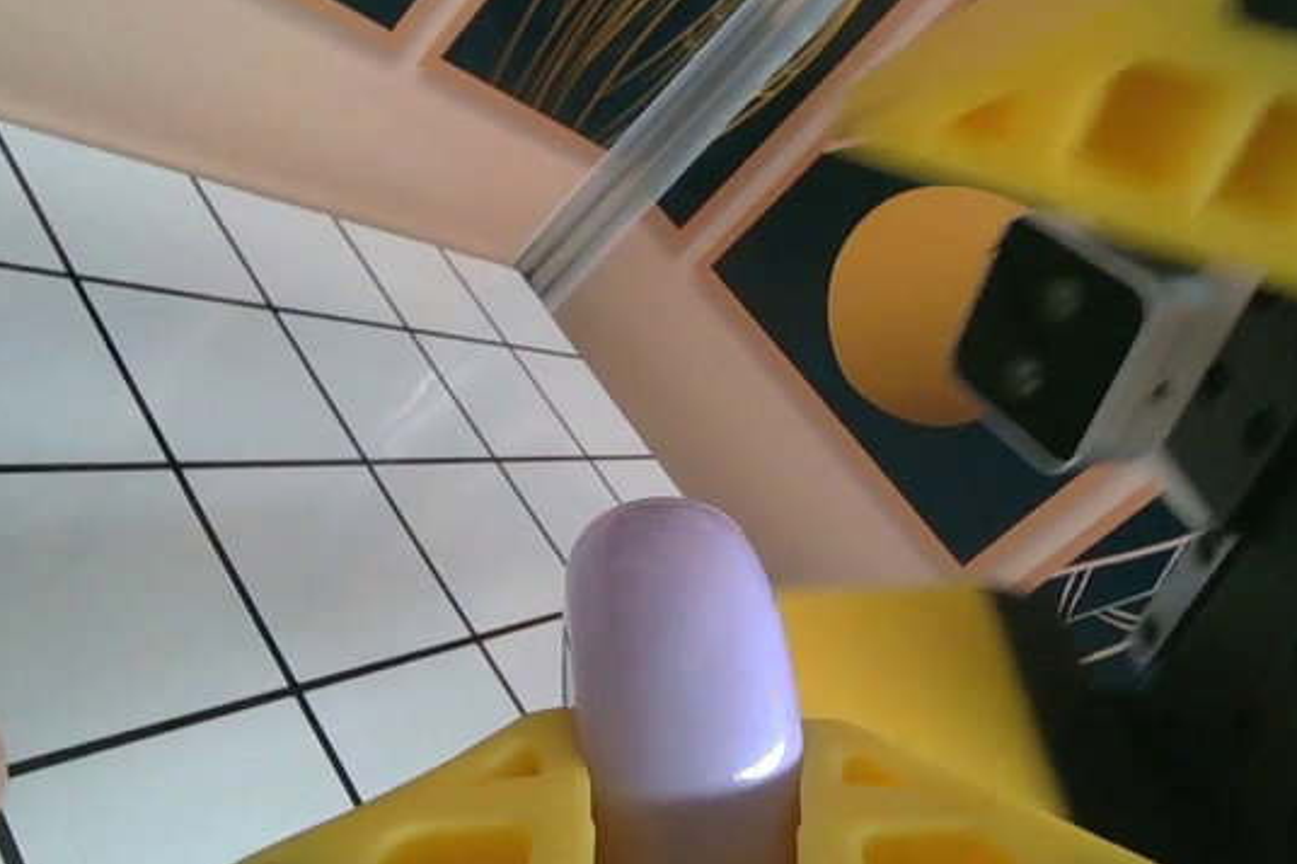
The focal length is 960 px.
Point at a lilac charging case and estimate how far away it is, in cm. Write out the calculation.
Position in the image: (683, 734)
Endpoints: (587, 761), (801, 736)
Apparent size = √((801 − 587)² + (761 − 736)²) = 215 px
Physical size ≈ 1.8 cm
Depth = focal length × physical size / apparent size = 960 × 1.8 / 215 = 8.0 cm
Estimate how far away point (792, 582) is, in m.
0.740
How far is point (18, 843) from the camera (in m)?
0.235
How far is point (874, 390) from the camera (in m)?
0.724
